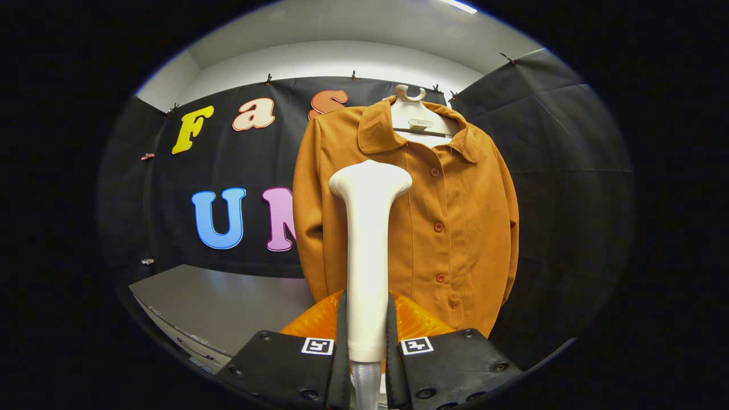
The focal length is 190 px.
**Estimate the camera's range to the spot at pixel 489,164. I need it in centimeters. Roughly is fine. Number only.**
31

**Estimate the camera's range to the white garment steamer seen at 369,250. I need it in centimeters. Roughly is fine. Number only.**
13

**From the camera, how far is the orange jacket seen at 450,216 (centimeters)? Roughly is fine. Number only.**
28

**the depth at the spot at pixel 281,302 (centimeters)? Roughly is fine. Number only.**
27

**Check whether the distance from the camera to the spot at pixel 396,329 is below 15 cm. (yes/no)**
yes

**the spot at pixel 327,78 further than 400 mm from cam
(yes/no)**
yes

